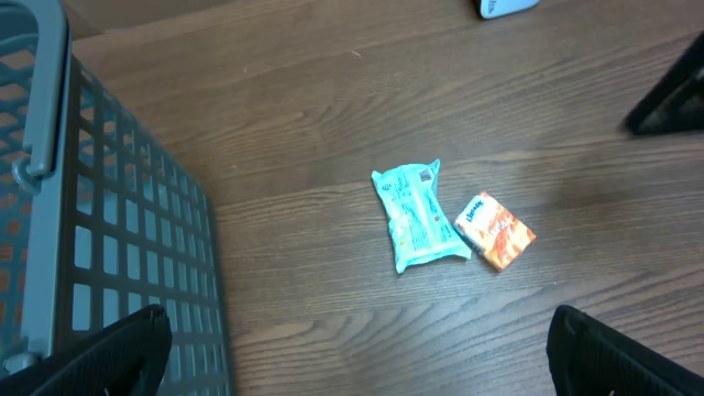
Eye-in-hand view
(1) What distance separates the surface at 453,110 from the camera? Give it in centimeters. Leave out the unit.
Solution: 47.1
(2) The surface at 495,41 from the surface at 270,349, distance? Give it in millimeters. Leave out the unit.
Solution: 499
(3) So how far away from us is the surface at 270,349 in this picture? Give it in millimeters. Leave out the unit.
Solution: 405
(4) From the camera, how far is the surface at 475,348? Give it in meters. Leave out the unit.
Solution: 0.373
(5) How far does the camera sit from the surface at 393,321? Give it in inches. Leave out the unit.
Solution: 15.5
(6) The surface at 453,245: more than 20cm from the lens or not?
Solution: Yep.
